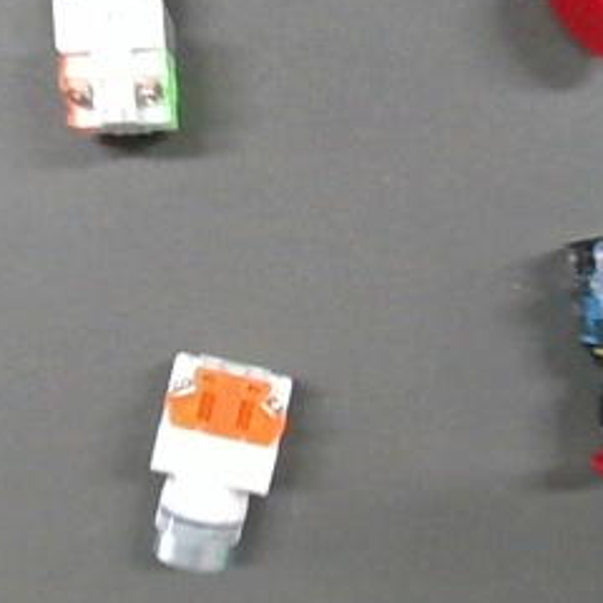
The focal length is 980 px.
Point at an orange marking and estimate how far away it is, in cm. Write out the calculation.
Pixel: (222, 405)
Edges: (170, 392), (283, 417)
Apparent size = √((283 − 170)² + (417 − 392)²) = 116 px
Real size ≈ 3.4 cm
Depth = focal length × real size ÷ apparent size = 980 × 3.4 ÷ 116 = 28.7 cm
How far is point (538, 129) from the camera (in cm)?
30.6
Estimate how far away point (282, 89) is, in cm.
30.4
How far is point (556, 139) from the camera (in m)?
0.307
